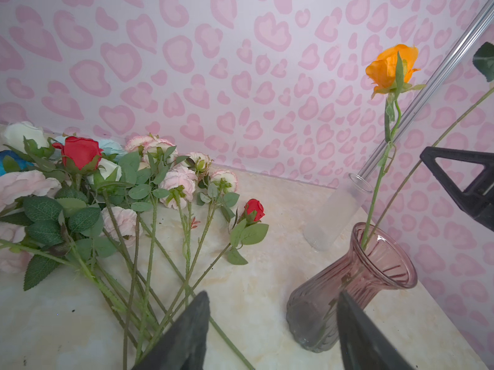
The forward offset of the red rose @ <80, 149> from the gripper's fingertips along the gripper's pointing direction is 258 mm.
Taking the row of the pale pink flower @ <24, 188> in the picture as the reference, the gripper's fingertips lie below it.
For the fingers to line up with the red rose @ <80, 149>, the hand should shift 297 mm left.
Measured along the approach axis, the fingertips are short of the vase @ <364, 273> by 128 mm.
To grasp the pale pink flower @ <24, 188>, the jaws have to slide left.
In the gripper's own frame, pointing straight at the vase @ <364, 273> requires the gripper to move down.
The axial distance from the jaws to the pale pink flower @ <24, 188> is 186 mm.
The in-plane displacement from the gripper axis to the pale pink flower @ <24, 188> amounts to 323 mm left and 39 mm down.
